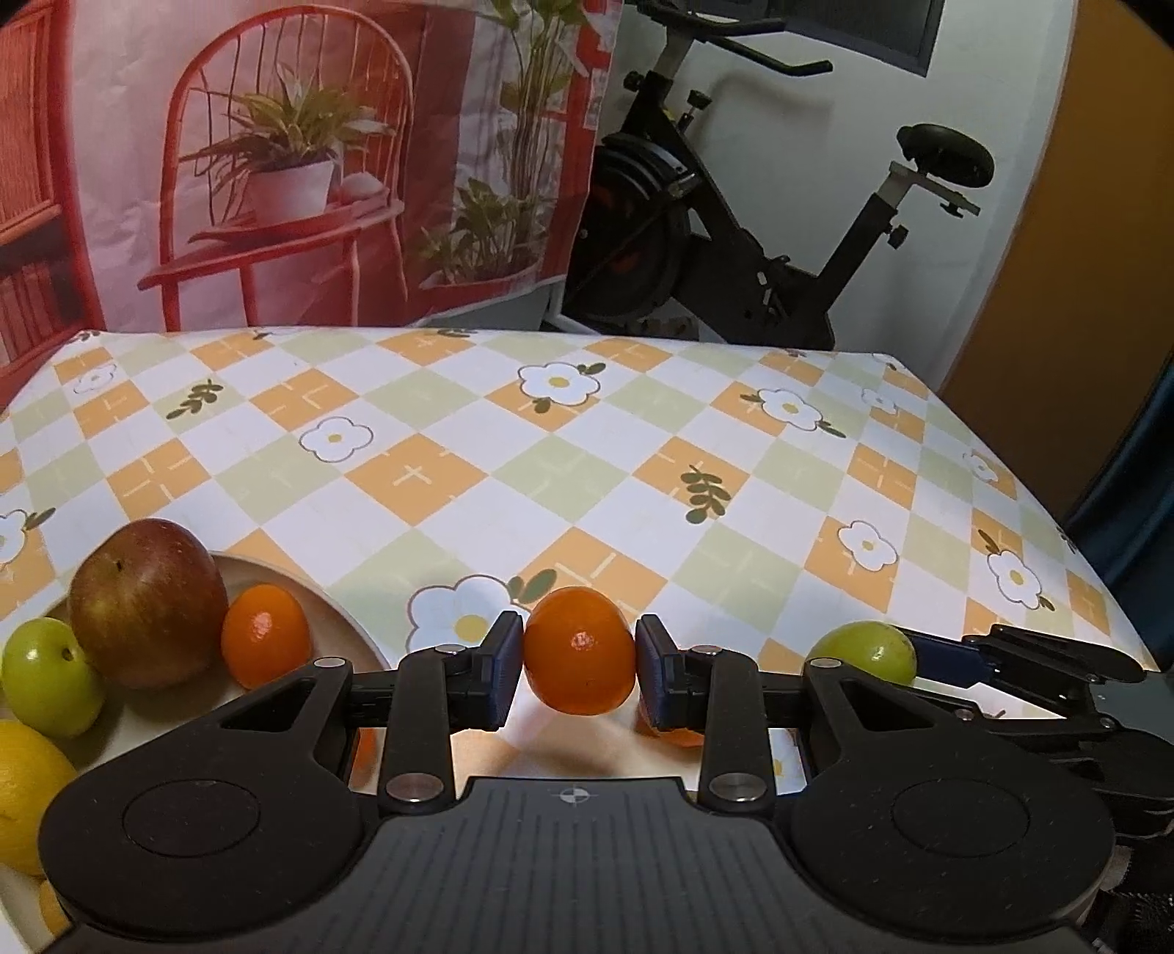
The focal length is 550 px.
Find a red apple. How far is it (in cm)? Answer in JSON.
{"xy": [148, 597], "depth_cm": 13.8}
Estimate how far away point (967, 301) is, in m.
1.032
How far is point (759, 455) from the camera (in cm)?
34.8
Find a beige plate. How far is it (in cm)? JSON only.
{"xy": [132, 720], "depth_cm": 14.9}
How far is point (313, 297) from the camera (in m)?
0.764
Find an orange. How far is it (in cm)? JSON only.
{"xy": [577, 647], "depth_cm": 14.4}
